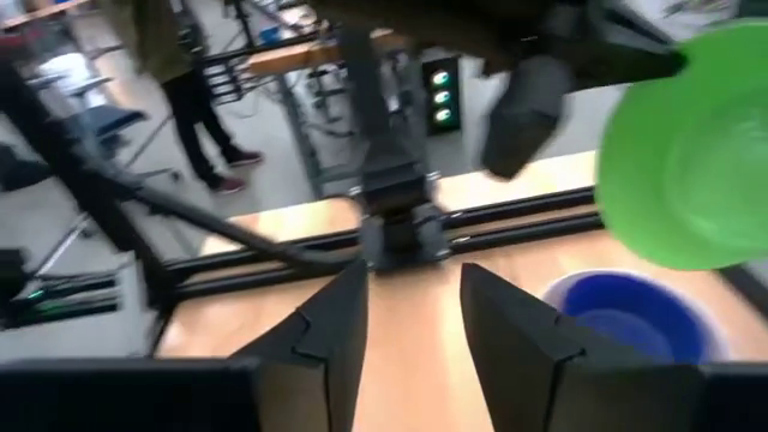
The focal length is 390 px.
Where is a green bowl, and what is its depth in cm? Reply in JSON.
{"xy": [684, 155], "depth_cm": 21.6}
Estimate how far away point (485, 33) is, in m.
0.202
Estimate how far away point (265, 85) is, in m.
1.836
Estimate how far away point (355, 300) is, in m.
0.079
